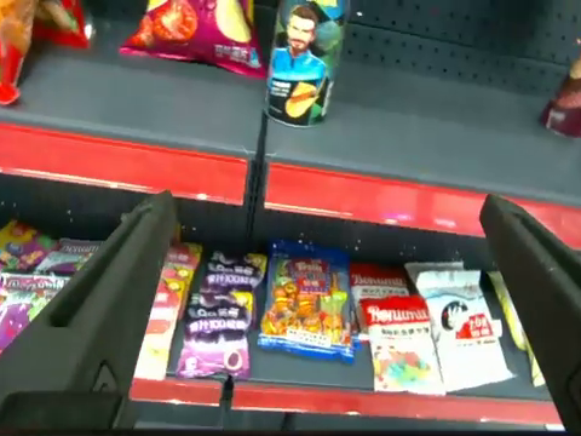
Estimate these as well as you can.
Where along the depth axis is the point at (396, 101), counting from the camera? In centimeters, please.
Estimated at 50.0 cm.
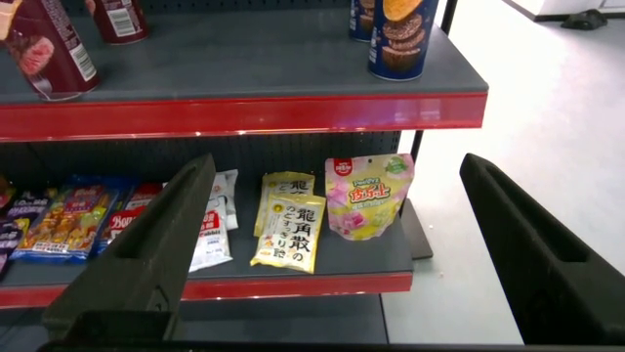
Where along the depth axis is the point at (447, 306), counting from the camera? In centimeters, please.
Estimated at 120.3 cm.
